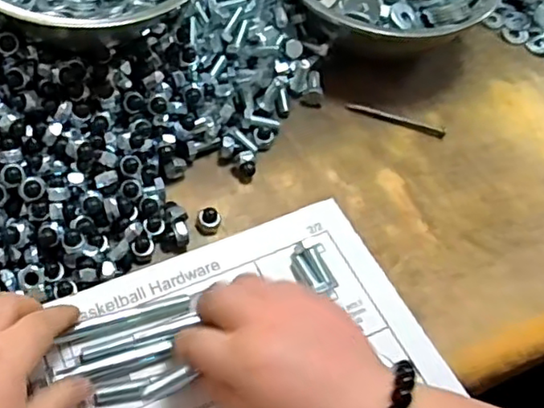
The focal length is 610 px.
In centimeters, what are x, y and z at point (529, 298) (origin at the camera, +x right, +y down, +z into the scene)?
(16.9, 6.2, 46.1)

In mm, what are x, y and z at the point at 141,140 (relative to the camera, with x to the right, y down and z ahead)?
(-92, -45, 415)

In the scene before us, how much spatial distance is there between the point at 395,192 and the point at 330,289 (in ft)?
0.382

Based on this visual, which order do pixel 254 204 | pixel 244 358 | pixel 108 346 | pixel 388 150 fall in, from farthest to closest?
1. pixel 388 150
2. pixel 254 204
3. pixel 108 346
4. pixel 244 358

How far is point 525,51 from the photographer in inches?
23.43

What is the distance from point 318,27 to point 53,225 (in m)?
0.288

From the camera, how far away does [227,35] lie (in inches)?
19.05

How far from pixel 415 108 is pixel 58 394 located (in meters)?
0.366

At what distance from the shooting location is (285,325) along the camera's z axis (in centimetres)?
30.7

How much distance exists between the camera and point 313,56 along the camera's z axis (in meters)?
0.523

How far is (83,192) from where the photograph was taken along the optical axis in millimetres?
401

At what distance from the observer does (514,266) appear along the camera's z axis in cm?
47.4

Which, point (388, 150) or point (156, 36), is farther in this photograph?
point (388, 150)

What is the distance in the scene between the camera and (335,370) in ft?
0.982

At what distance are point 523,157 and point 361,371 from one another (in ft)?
0.974

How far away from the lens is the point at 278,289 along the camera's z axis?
1.075 ft

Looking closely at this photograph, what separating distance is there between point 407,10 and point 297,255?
0.231 metres

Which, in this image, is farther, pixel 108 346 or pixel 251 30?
pixel 251 30

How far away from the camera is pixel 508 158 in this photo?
1.726 feet

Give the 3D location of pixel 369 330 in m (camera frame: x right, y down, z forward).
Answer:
(0.057, 0.078, 0.406)

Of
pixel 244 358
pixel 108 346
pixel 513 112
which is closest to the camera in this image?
pixel 244 358

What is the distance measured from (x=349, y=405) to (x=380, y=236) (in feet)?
0.607

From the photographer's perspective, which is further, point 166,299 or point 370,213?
point 370,213
